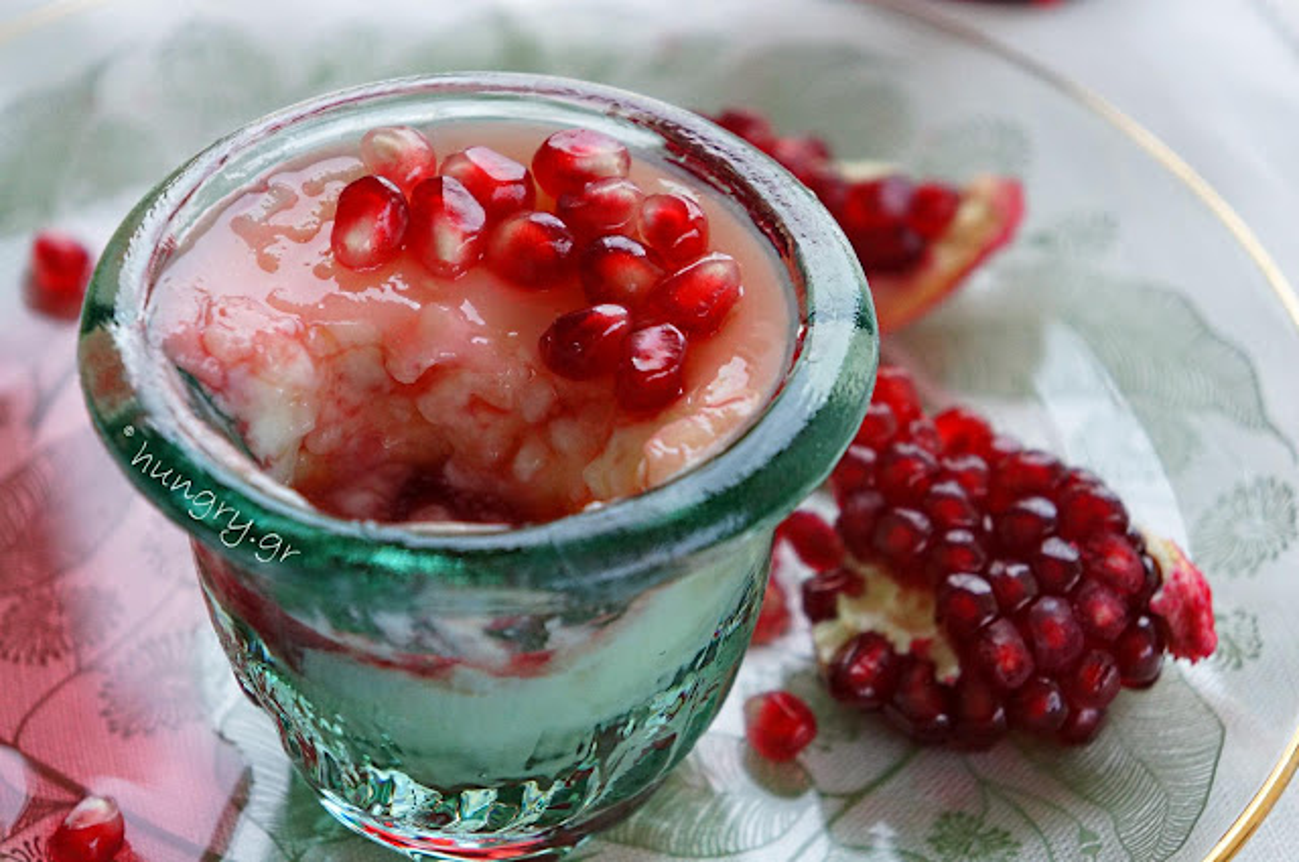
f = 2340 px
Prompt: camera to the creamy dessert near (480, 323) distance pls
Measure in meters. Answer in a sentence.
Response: The distance from the camera to the creamy dessert near (480, 323) is 0.232 m.

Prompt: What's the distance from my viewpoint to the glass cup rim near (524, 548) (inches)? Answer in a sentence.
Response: Along the camera's viewing axis, the glass cup rim near (524, 548) is 8.0 in out.

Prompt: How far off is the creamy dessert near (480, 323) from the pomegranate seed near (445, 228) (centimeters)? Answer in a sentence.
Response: The distance of the pomegranate seed near (445, 228) from the creamy dessert near (480, 323) is about 1.0 cm.

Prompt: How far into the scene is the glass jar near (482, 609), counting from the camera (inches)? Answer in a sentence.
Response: In camera coordinates, the glass jar near (482, 609) has a depth of 8.1 in.

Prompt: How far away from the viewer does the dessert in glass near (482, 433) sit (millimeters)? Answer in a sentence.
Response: The dessert in glass near (482, 433) sits 236 mm from the camera.

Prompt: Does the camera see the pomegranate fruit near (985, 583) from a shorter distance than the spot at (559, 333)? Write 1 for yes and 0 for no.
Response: 0

